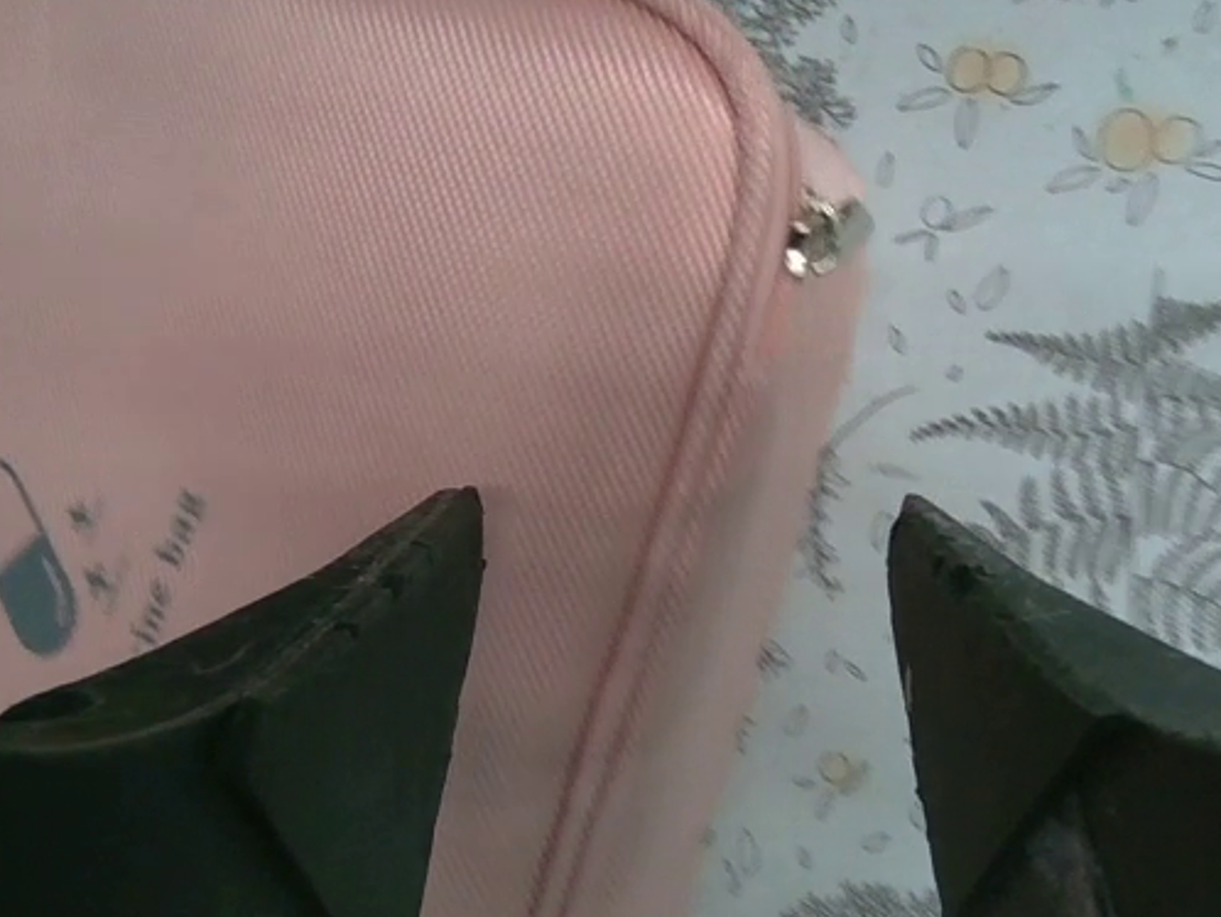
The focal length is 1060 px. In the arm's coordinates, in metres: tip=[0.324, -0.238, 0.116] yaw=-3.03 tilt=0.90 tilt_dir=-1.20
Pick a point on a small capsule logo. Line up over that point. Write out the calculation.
Small capsule logo: pixel (18, 552)
Going straight down, the gripper lands at: (695, 512)
Offset right in the picture ≈ -0.132 m
Offset up in the picture ≈ -0.013 m
Picture right, in the arm's axes = (cos(yaw), sin(yaw)) = (cos(-3.03), sin(-3.03)) = (-0.994, -0.111)
Picture up, in the arm's axes = (-sin(yaw), cos(yaw)) = (0.111, -0.994)
Move = offset right × picture right + offset up × picture up = -0.132 × (-0.994, -0.111) + (-0.013) × (0.111, -0.994) = (0.130, 0.028) m
Goal = tip + move = (0.324, -0.238) + (0.130, 0.028) = (0.454, -0.210) m
Length of the move = √(0.130² + 0.028²) = 0.133 m
Lined up to begin with (within 0.02 m)? 0.133 ≥ 0.02, so no
